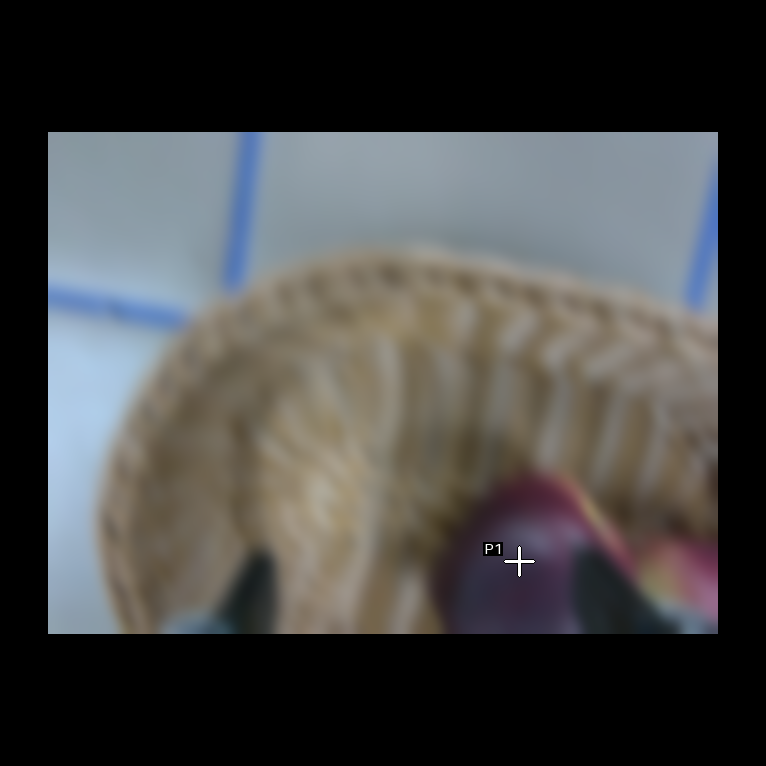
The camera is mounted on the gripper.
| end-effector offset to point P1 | right: 1.7 inches, then down: 0.7 inches, then forward: 1.4 inches |
